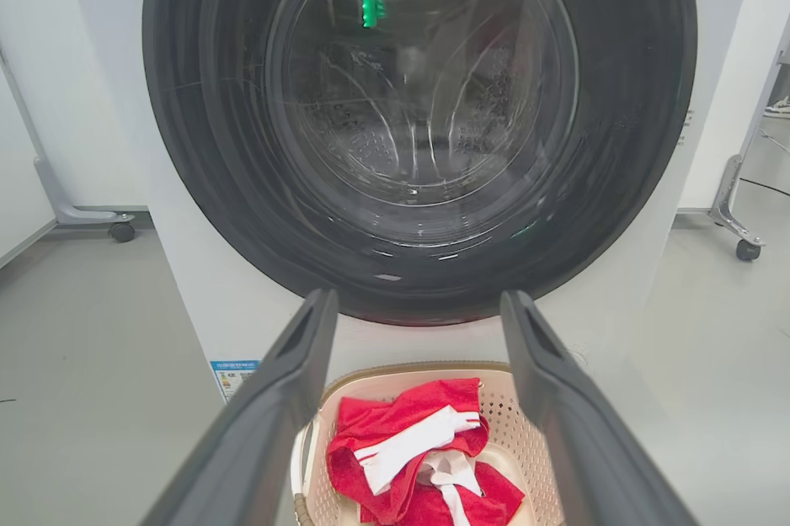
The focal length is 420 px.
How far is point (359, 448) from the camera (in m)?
0.45
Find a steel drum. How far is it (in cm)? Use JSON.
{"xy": [427, 132], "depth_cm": 43.5}
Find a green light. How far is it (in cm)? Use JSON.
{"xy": [367, 2], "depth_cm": 36.3}
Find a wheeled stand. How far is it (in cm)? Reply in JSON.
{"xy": [747, 241], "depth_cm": 98.3}
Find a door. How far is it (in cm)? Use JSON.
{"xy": [206, 148], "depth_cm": 35.7}
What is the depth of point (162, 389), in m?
0.66
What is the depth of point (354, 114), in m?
0.42
